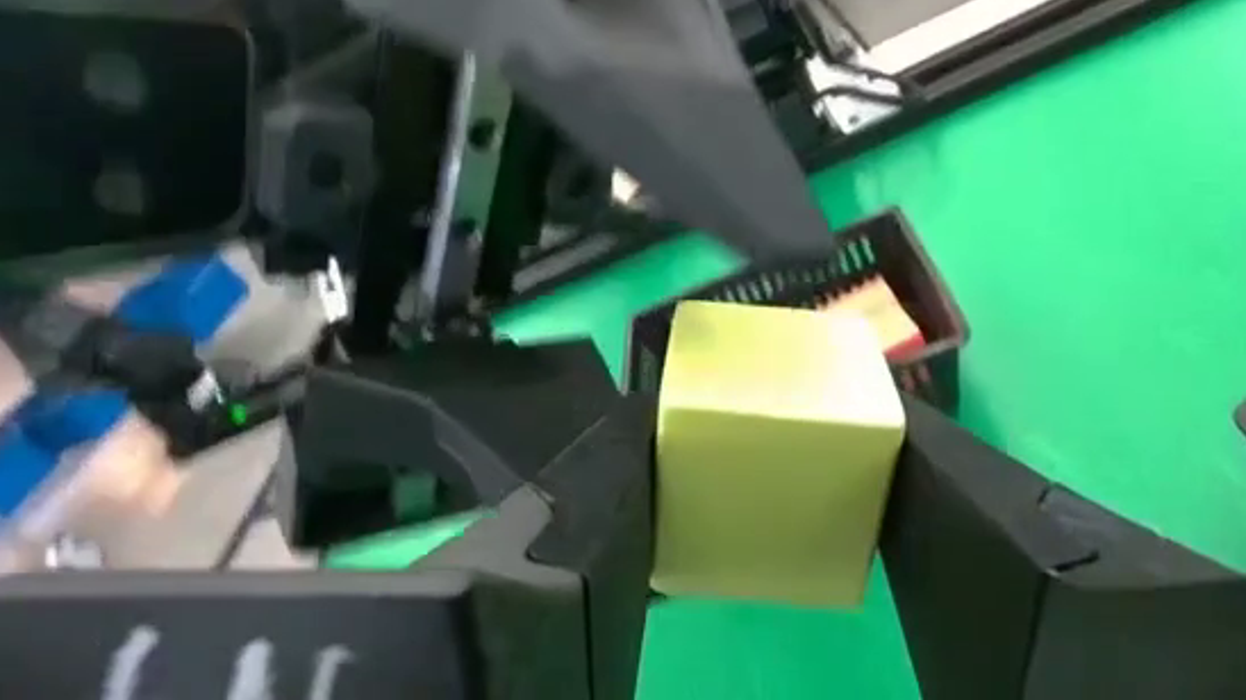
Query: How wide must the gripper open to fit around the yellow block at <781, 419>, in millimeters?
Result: 27 mm
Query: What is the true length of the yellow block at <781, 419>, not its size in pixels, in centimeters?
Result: Estimated 3.8 cm.
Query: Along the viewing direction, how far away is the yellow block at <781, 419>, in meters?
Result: It's 0.081 m away.
